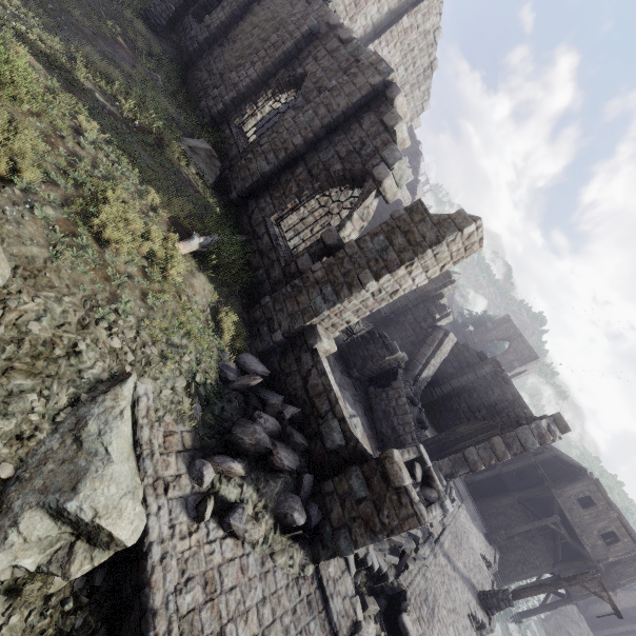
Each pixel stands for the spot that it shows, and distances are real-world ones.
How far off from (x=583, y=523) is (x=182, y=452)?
101 ft

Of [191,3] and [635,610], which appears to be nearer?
[191,3]

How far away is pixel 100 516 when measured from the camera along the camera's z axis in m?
3.49

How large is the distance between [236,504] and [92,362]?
3057 millimetres

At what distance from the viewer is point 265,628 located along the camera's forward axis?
492cm

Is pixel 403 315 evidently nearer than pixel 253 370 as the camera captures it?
No

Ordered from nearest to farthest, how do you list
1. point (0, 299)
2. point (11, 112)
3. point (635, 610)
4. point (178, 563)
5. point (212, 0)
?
point (0, 299) → point (178, 563) → point (11, 112) → point (212, 0) → point (635, 610)

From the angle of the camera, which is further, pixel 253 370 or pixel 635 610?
pixel 635 610

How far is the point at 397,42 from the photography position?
18.0m

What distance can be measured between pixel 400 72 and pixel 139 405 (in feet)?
74.5

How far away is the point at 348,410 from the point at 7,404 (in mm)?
8586

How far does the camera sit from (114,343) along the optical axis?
16.3 feet

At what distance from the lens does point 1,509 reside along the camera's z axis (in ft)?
10.6

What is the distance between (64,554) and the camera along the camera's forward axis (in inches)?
135

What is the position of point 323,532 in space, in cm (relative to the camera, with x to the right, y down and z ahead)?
(12, 421, 652)

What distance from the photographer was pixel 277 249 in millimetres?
9840

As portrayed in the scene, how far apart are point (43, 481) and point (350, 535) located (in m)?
5.07

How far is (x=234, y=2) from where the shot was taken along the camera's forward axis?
15.0m

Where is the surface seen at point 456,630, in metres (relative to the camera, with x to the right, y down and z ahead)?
(4.52, 10.20, 10.81)

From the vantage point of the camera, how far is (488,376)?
23257 millimetres

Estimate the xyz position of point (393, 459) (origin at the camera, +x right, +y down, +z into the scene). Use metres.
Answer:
(1.42, 2.68, 6.31)

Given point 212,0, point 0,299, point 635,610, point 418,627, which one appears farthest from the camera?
point 635,610

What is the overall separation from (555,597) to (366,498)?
5285 cm
